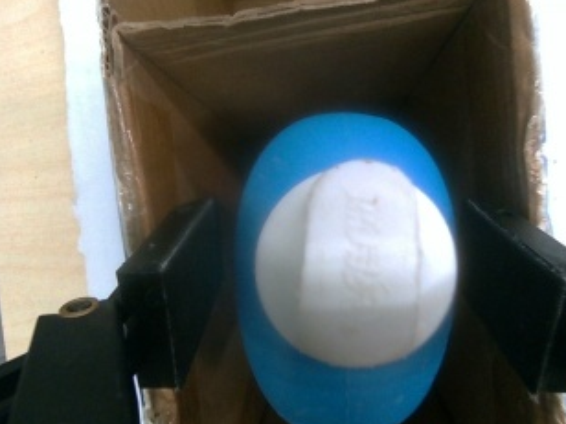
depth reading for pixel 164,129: 101 millimetres
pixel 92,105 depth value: 281 millimetres
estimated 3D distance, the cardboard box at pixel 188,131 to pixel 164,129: 22 millimetres
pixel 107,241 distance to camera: 282 millimetres
